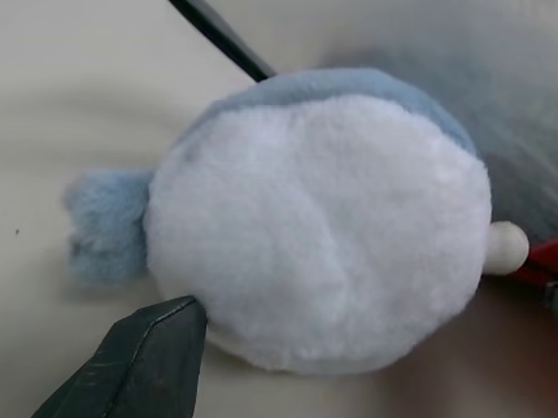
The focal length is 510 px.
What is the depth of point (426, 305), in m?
0.10
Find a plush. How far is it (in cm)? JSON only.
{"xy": [321, 207], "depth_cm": 9.5}
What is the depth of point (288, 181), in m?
0.10
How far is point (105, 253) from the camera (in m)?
0.11
